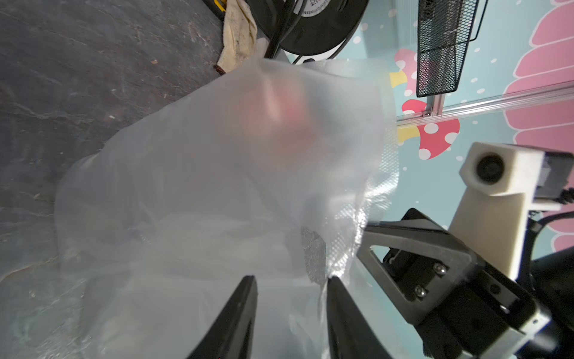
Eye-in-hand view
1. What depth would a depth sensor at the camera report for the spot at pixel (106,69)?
It's 8 inches away.
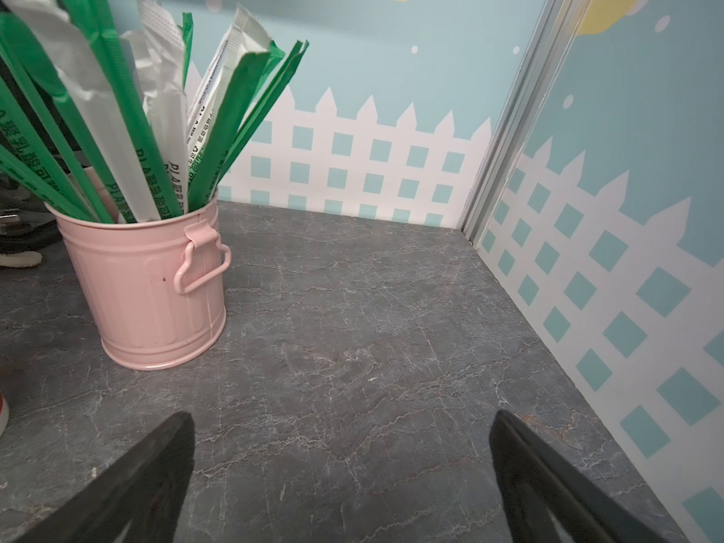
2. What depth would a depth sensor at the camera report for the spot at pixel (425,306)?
It's 14 inches away.
